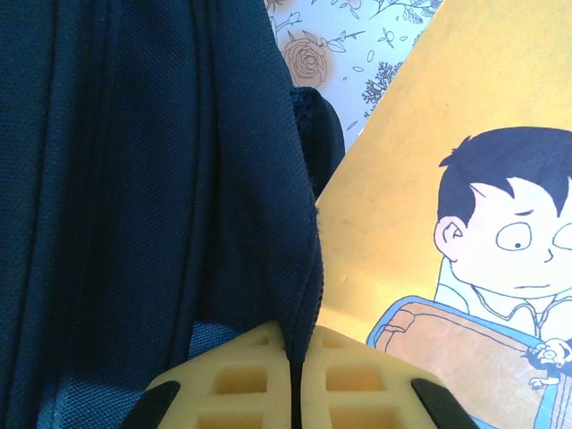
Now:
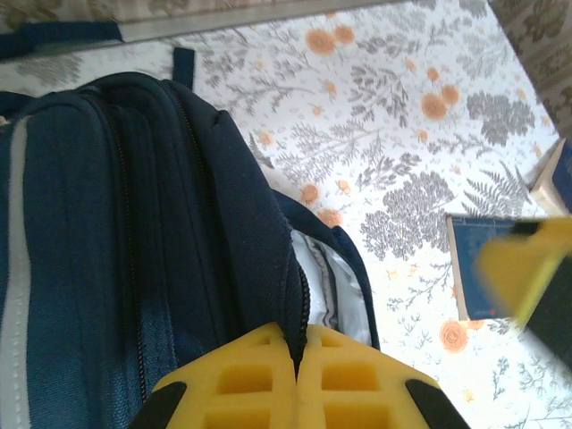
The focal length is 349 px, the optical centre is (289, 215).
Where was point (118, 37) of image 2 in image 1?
out of view
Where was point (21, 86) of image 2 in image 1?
out of view
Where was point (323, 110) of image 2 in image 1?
out of view
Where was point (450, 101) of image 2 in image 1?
out of view
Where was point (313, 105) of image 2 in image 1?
out of view
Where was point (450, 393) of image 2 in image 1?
[436, 371]
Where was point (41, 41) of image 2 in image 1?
out of view
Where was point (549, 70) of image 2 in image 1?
out of view
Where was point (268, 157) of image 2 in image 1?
out of view
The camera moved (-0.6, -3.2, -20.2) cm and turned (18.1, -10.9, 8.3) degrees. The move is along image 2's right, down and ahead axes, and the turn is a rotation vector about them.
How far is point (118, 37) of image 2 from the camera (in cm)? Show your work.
Same point in image 1: out of view, so can't triangulate
Depth by eye: about 38.2 cm
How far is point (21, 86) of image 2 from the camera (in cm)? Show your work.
Same point in image 1: out of view, so can't triangulate
Depth by eye: about 33.8 cm
